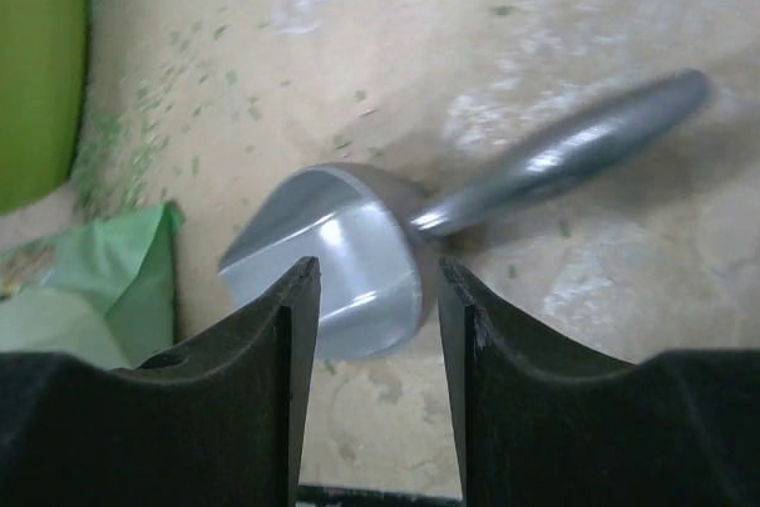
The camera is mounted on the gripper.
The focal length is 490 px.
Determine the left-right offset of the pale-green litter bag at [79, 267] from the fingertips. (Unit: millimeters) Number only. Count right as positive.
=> -203
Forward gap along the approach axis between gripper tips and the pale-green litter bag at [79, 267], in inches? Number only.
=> 3.8
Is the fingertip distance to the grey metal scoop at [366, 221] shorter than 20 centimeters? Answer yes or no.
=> yes
